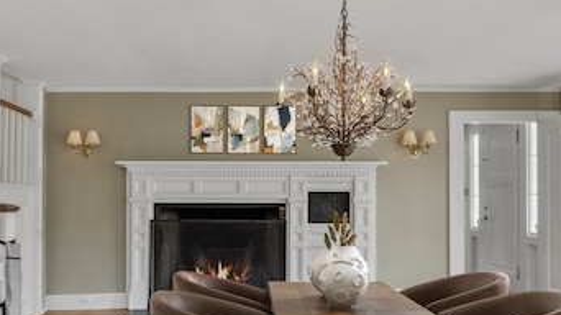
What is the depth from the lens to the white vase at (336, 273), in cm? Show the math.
Edges: (340, 245), (340, 307)
True size across the line of sight ~ 31.5 cm
Size in the image = 307 - 245 = 62 px
Focal length ~ 540 px
Depth = focal length * true size / size in the image = 540 * 31.5 / 62 = 274.4 cm
